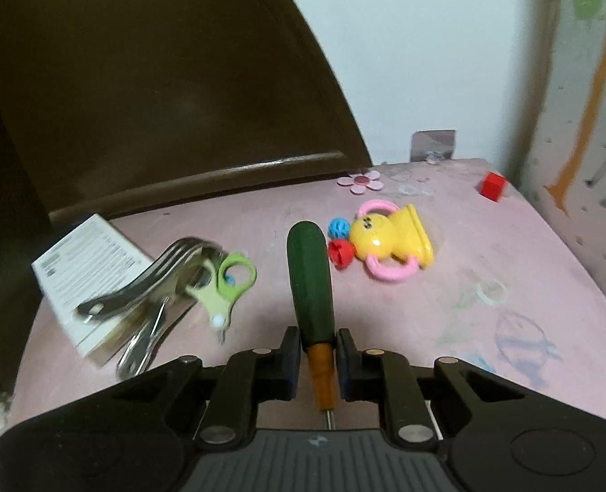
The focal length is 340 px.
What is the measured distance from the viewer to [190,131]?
261mm

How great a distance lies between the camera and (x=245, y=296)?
0.223m

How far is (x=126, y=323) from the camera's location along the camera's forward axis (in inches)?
7.64

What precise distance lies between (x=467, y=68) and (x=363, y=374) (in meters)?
0.318

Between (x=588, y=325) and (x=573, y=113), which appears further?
(x=573, y=113)

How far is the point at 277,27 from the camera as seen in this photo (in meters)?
0.214

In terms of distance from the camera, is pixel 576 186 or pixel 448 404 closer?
pixel 448 404

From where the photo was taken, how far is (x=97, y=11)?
168 millimetres

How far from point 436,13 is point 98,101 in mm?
301

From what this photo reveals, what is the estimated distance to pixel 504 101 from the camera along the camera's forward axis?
304 millimetres

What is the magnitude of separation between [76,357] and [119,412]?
181 mm

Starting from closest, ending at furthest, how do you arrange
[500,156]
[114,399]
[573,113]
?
[114,399]
[573,113]
[500,156]

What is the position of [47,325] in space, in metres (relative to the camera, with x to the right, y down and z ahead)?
(-0.209, 0.063, 0.211)

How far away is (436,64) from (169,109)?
0.806 ft

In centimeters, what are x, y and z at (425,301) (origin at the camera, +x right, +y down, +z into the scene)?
(8.0, 3.6, 20.8)

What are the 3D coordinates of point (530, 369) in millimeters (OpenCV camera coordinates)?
(137, 74, 160)

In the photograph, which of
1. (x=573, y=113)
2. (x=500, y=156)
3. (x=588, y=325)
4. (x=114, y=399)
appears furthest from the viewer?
(x=500, y=156)

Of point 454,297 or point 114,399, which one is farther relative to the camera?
point 454,297

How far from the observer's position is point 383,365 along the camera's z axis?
0.301 feet

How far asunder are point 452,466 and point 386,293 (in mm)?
172

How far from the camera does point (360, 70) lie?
10.66 inches

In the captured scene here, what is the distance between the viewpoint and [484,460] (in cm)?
4.5

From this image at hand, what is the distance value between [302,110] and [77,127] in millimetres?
198
